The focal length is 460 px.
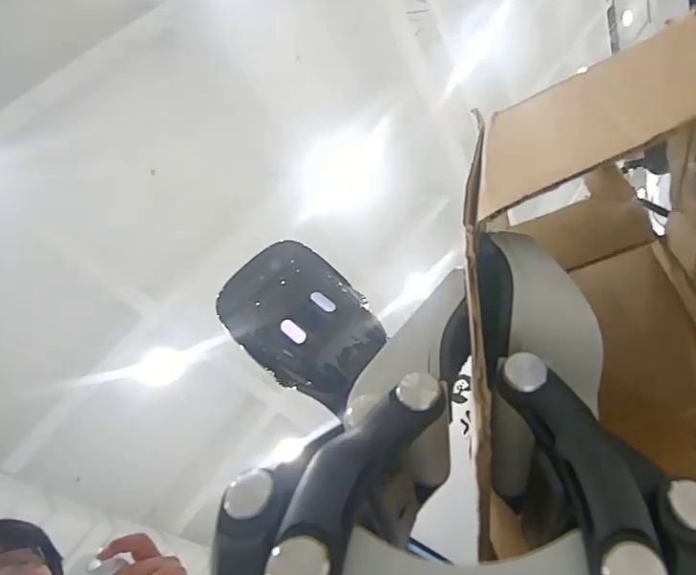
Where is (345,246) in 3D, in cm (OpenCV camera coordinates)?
(4.0, -35.5, 384.2)

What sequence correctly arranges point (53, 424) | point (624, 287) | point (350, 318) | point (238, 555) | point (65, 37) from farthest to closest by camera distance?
1. point (53, 424)
2. point (65, 37)
3. point (350, 318)
4. point (624, 287)
5. point (238, 555)

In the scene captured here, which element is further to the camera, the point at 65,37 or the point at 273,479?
the point at 65,37

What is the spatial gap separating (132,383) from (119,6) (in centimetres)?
237.5

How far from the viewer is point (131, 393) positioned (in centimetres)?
350.3

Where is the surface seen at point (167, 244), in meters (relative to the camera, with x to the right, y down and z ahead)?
(-1.148, -0.300, 3.334)

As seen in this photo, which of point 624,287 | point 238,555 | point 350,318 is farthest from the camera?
point 350,318

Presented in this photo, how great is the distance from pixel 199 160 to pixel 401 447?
3430 mm

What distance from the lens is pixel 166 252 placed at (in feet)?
10.990

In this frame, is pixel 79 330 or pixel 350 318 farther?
pixel 79 330

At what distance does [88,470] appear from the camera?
139.49 inches

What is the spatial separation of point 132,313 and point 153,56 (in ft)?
5.375

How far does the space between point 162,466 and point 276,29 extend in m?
3.259

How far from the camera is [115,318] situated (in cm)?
333.0

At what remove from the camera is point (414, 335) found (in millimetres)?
104

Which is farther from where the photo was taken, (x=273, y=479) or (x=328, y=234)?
(x=328, y=234)

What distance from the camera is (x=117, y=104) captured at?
299.0cm

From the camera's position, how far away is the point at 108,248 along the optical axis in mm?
3204

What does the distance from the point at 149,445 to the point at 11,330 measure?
3.876 ft

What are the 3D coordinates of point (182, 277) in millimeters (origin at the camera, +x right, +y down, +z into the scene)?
(-1077, -87, 3433)

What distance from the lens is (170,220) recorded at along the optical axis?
3297mm

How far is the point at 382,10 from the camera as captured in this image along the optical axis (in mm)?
3398

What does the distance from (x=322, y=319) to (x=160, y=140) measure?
2.917 m
